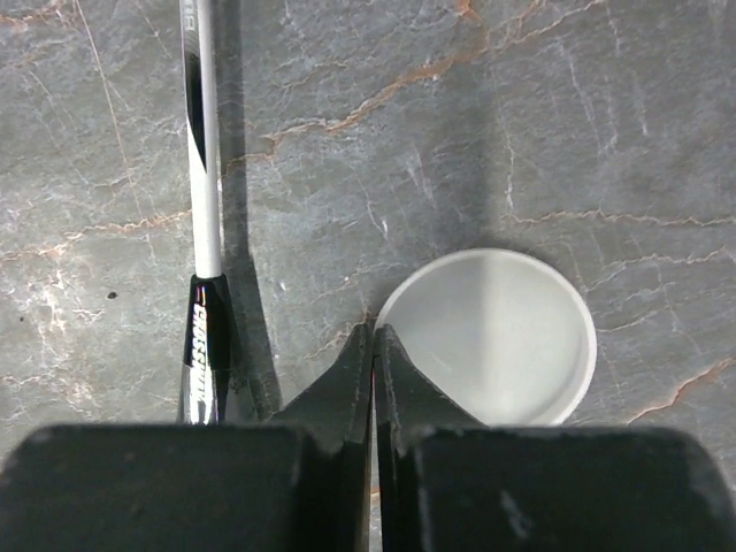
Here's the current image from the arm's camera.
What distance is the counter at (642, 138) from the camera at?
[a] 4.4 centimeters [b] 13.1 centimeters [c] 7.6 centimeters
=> b
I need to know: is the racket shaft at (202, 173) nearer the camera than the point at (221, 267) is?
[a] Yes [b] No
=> a
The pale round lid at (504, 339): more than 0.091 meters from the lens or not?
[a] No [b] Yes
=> b
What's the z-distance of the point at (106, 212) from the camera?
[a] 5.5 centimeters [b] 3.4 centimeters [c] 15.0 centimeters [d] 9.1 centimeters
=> c
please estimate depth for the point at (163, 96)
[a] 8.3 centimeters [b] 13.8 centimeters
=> b
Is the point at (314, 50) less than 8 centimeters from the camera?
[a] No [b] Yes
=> a
